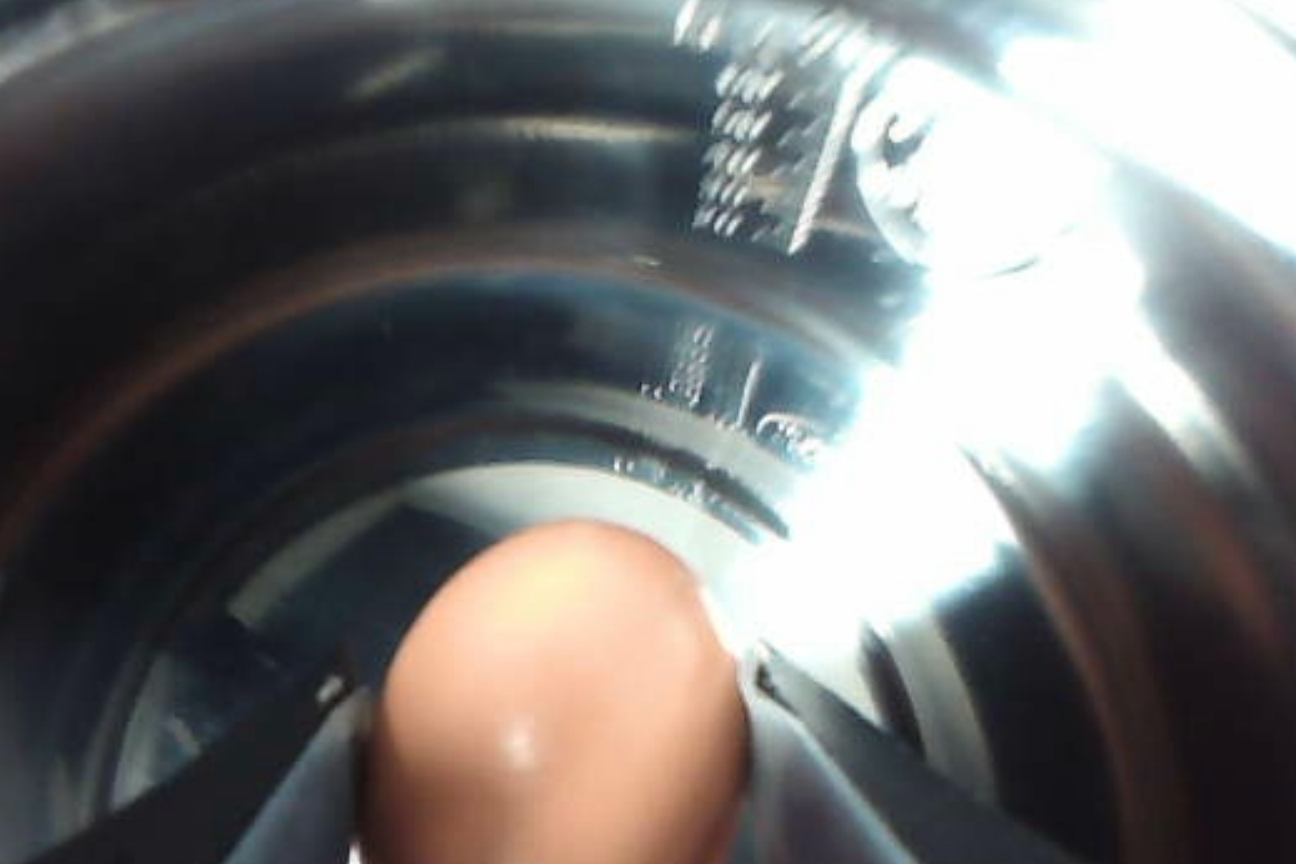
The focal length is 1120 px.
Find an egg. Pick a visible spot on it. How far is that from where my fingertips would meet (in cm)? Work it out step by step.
Where the fingertips would meet: at (553, 675), depth ≈ 13.4 cm
Egg: at (553, 775), depth ≈ 10.4 cm
Forward = object depth − fingertip depth = 10.4 − 13.4 = -3.0 cm
Right of the fingertips ≈ 0.0 cm
Down from the fingertips ≈ 0.3 cm
Straight-line distance = √(forward² + right² + down²) = √((-3.0)² + 0.0² + 0.3²) = 3.0 cm
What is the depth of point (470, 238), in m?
0.195
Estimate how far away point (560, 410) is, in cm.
21.8
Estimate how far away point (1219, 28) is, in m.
0.119
